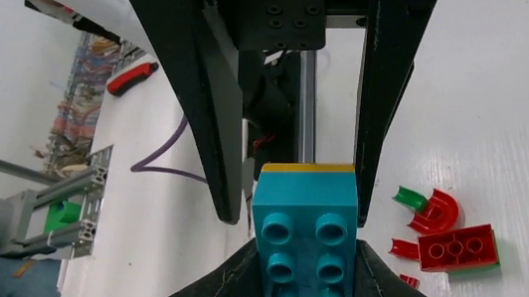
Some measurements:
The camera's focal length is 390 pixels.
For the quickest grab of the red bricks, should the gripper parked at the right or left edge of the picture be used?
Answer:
right
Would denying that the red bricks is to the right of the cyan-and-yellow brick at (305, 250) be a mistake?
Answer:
yes
